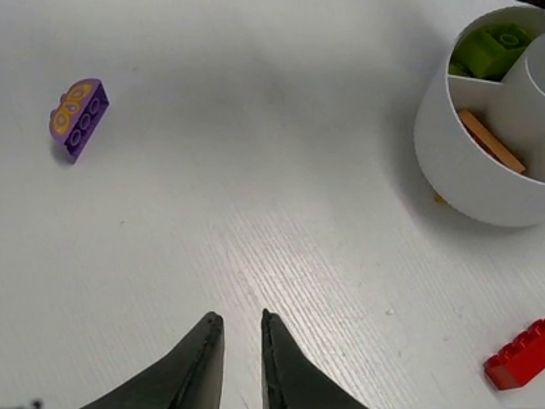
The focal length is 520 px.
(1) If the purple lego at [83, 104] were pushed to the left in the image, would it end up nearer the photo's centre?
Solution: No.
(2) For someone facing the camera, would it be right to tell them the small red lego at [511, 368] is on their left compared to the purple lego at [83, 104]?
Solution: Yes.
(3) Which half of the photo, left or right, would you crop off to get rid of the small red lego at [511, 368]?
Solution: Right.
